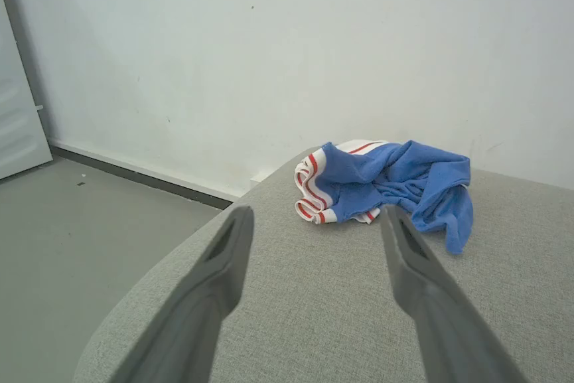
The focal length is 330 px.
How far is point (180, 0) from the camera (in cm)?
79.7
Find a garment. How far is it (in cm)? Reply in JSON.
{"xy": [358, 175], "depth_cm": 35.2}
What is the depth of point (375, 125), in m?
0.74
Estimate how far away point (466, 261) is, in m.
0.30
